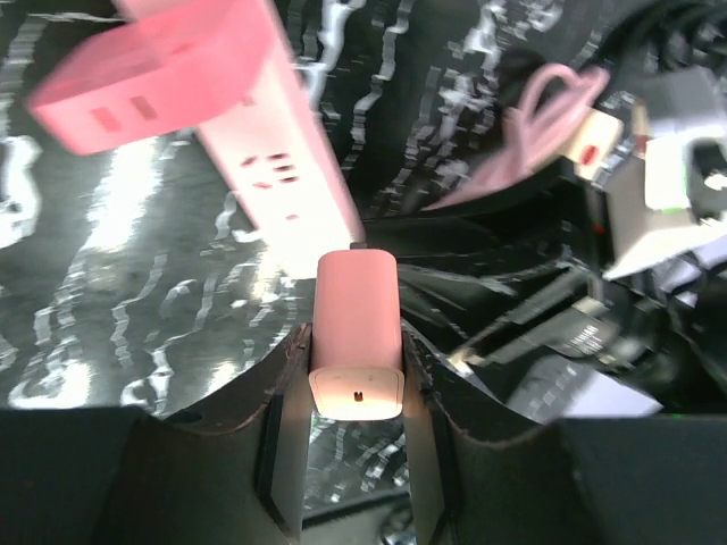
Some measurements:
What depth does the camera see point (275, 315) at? About 30.2 cm.
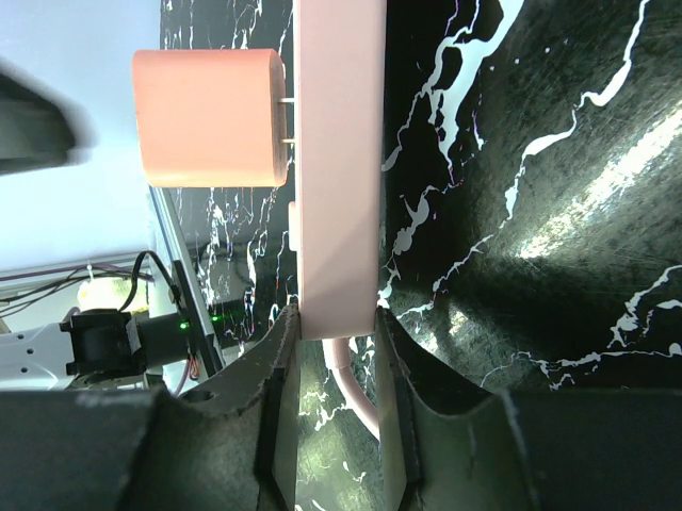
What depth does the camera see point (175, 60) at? About 12.2 cm.
